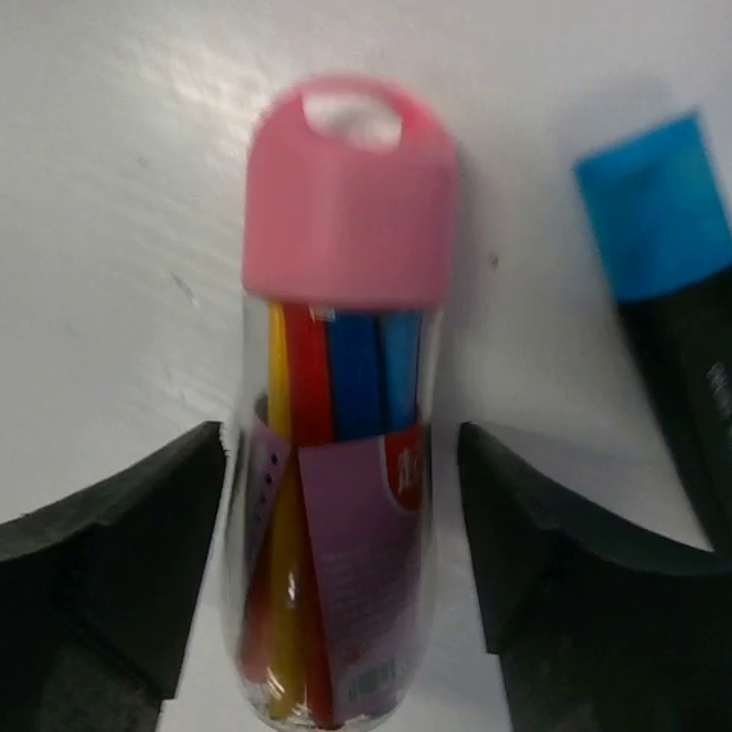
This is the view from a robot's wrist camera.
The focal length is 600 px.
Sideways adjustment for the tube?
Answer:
right: 0.2 centimeters
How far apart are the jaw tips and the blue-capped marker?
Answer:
8.3 centimeters
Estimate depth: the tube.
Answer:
10.9 centimeters
